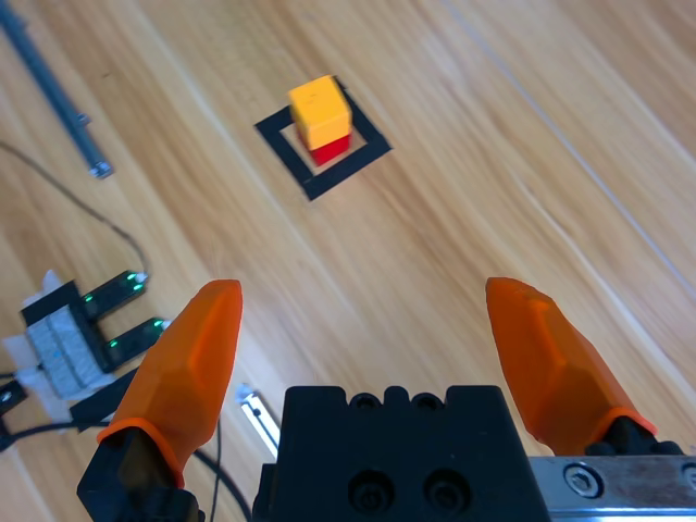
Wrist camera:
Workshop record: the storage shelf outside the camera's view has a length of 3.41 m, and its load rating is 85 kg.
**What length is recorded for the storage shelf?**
3.41 m

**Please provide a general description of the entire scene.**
The photograph looks down on a light wooden surface, with a gripper's two orange fingertips visible at the bottom. Towards the top, a yellow block rests on a red one inside a black square outline. On the left are cables, dark devices with small green lights, and a bluish-grey bar.

**From the camera, how far is the spot at pixel <150, 171> in m? Tell me briefly.**
It's roughly 0.424 m from the lens.

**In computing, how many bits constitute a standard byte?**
Eight bits

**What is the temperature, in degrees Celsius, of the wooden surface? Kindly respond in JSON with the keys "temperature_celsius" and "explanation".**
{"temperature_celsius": null, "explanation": "The temperature of the surface cannot be determined from a photograph."}

**the depth at the spot at pixel <468, 333> in m? Tell me briefly.**
Roughly 0.405 m.

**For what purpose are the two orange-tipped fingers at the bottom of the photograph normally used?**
Gripping and holding objects

**How far away from the viewer does the thin grey rod at pixel <49, 84> sit in m? Tell me briefly.**
I'd estimate 0.422 m.

